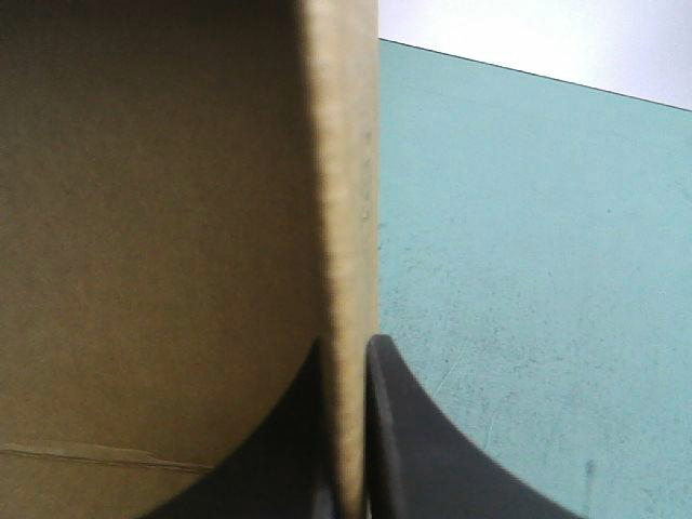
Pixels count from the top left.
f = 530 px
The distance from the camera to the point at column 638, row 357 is 42cm.
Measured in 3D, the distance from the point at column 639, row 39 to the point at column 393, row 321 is 42cm.
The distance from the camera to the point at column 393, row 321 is 42cm.
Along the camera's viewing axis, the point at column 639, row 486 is 38cm out.
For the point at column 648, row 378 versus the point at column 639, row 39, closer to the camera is the point at column 648, row 378.
